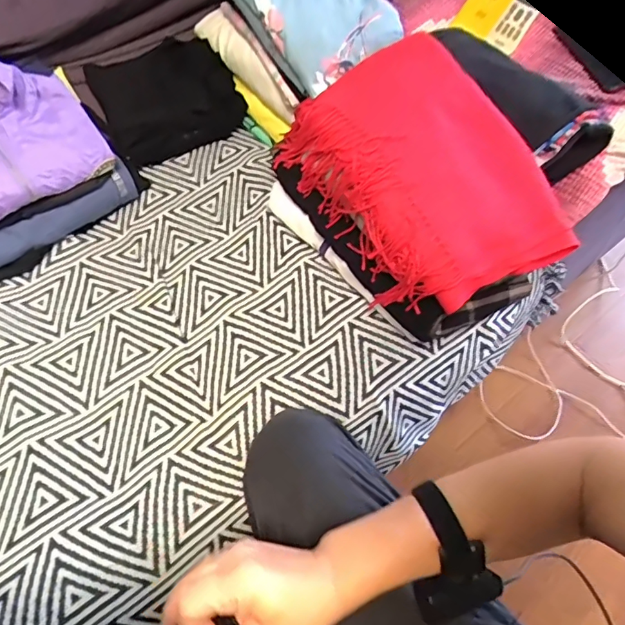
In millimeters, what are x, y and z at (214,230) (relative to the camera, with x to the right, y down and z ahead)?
(-153, -127, 788)

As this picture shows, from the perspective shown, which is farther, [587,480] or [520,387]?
[520,387]

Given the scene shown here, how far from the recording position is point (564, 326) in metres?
1.214

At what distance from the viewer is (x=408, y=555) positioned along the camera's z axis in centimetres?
39.4

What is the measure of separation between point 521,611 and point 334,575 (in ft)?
2.405

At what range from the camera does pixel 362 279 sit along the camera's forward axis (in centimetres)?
66.5

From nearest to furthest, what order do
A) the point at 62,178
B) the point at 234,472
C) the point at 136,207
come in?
the point at 234,472, the point at 62,178, the point at 136,207

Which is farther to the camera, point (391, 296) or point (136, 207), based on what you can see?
point (136, 207)

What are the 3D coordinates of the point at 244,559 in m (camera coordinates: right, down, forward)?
(-0.052, 0.190, 0.390)

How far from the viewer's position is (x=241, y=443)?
611 mm

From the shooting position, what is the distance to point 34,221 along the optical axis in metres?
0.722

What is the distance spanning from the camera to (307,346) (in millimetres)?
672

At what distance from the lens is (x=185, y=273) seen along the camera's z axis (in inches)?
29.48

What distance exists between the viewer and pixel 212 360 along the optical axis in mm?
670

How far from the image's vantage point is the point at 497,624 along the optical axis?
0.467 meters

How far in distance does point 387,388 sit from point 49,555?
1.410 feet

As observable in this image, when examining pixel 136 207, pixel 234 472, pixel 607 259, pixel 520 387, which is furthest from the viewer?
pixel 607 259

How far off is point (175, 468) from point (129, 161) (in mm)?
490

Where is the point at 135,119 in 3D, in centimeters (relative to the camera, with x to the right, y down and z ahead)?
(-27.5, -30.0, 78.9)

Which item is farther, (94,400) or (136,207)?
(136,207)

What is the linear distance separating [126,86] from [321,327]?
1.661 ft

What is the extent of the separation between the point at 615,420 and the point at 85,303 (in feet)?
3.466

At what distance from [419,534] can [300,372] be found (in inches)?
11.35
